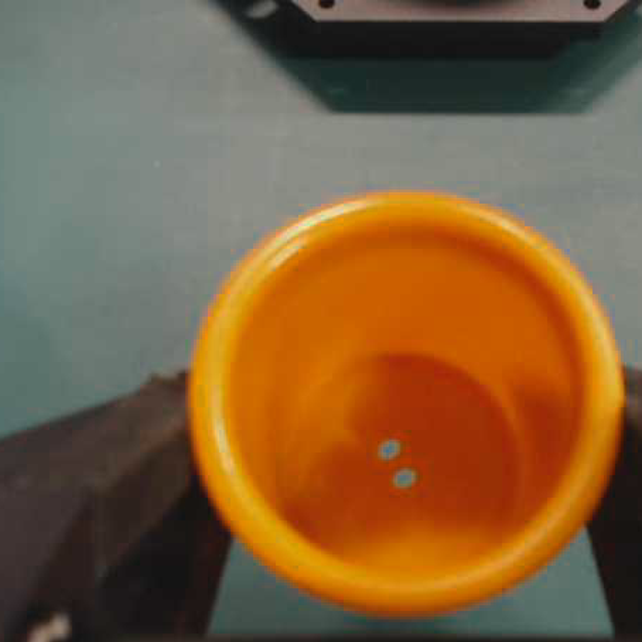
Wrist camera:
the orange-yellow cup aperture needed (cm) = 5.5
